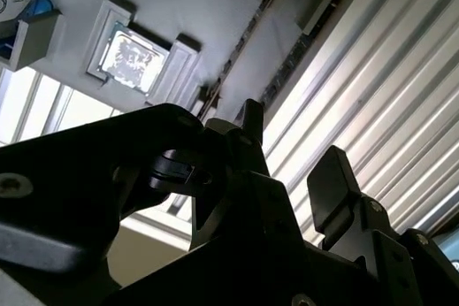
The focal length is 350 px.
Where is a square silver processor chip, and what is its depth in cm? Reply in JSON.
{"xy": [132, 60], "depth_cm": 23.1}
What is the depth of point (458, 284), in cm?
9.4
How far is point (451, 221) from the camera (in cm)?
35.7
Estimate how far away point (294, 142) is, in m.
0.294
